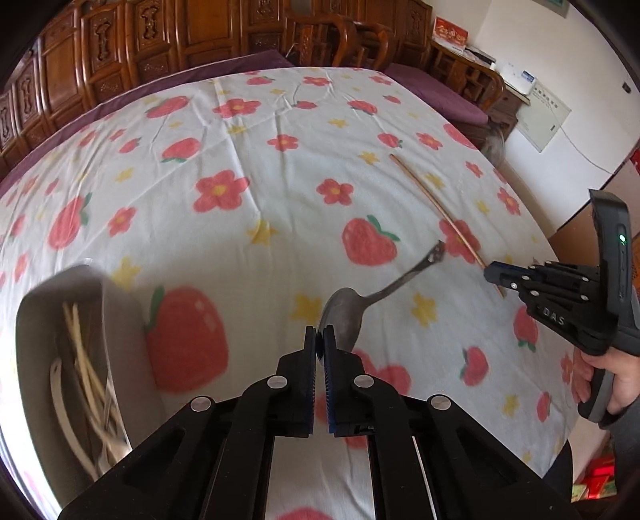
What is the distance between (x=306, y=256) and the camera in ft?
0.625

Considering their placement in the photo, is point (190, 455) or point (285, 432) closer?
point (190, 455)

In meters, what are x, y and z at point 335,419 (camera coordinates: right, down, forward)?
(0.005, 0.045, 0.066)

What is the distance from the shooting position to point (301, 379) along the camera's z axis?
82 mm

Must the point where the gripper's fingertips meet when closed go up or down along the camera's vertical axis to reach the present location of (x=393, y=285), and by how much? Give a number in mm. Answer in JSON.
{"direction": "up", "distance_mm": 25}

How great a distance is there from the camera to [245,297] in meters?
0.169

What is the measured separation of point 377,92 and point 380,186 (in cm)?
29.3

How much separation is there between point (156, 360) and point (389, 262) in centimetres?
19.7

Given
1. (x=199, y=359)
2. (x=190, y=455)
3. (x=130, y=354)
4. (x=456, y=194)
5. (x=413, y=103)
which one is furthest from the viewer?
(x=413, y=103)

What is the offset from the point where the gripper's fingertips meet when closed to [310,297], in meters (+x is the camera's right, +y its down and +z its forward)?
(-0.006, -0.016, 0.045)

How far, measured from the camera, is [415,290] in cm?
19.1

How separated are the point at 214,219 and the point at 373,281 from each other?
14.2cm

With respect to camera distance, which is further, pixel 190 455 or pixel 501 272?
pixel 501 272

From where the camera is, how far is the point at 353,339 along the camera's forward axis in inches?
6.46

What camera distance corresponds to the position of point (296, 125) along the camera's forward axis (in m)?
0.272

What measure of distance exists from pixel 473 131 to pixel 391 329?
3.576ft

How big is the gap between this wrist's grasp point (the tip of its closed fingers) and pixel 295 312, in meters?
0.043

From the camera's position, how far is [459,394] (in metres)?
0.156

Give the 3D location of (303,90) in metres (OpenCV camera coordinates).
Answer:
(-0.028, -0.306, 0.331)

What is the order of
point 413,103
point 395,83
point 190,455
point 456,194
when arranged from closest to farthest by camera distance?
point 190,455
point 456,194
point 413,103
point 395,83

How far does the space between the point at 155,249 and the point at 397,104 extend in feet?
1.443

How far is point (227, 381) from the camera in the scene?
0.142m

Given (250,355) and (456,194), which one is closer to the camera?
(250,355)

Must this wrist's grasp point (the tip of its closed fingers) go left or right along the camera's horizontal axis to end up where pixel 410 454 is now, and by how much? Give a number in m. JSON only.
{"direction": "right", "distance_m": 0.023}

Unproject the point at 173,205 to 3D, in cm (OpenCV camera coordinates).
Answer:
(-13.6, -6.3, 19.5)

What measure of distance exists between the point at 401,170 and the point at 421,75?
3.507 feet

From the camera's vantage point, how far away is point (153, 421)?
0.102m
